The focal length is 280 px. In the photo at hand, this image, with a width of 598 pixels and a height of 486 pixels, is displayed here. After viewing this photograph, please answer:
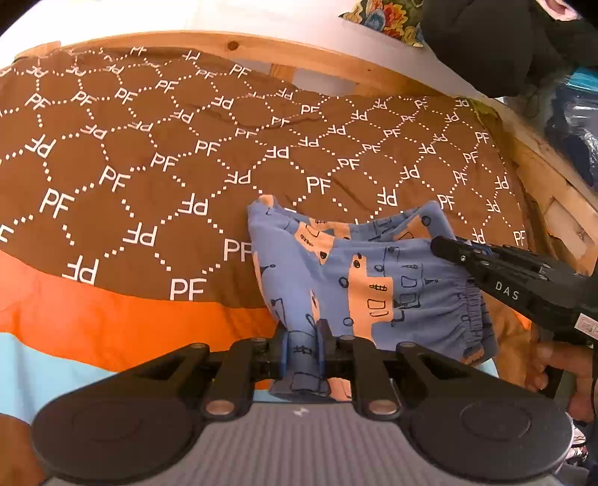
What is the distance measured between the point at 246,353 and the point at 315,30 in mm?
646

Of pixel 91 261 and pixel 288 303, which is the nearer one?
pixel 288 303

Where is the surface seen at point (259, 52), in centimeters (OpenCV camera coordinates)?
(-8.2, -39.4, 42.2)

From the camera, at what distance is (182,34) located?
35.0cm

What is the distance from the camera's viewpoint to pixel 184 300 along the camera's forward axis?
0.219 meters

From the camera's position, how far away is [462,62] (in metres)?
0.340

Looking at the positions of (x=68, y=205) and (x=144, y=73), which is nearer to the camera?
(x=68, y=205)

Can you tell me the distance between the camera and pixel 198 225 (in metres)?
0.276

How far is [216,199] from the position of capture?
0.306 metres

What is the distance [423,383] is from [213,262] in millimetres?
227

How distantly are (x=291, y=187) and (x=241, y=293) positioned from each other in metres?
0.160

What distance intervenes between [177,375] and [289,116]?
46.3 centimetres

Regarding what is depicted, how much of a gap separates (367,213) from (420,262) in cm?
14.5

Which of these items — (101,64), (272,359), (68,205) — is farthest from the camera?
(101,64)

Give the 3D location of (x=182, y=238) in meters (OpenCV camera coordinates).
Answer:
(-0.120, -0.019, 0.260)

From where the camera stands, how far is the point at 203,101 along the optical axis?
36.4 cm

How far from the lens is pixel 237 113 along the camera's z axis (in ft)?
1.287

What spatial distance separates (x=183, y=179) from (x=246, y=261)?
0.132m

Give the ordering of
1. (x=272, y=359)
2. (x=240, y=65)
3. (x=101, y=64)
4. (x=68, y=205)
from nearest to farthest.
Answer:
(x=272, y=359) < (x=68, y=205) < (x=101, y=64) < (x=240, y=65)

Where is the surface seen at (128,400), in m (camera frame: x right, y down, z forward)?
(-0.045, 0.037, 0.054)

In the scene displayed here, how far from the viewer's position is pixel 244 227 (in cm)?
29.6

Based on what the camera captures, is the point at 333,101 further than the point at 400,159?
Yes

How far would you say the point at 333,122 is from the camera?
0.453 m
